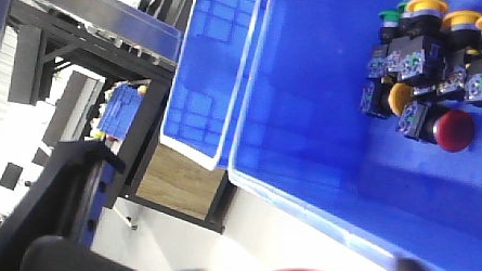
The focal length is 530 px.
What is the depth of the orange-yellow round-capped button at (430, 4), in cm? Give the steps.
True span: about 3.7 cm
Edges: (407, 3), (447, 5)
Span in the image = sqrt((447 - 407)^2 + (5 - 3)^2) = 40 px
Depth = focal length * true span / span in the image = 530 * 3.7 / 40 = 49.0 cm
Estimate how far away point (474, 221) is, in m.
0.457
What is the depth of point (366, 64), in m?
0.626
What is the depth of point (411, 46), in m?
0.509
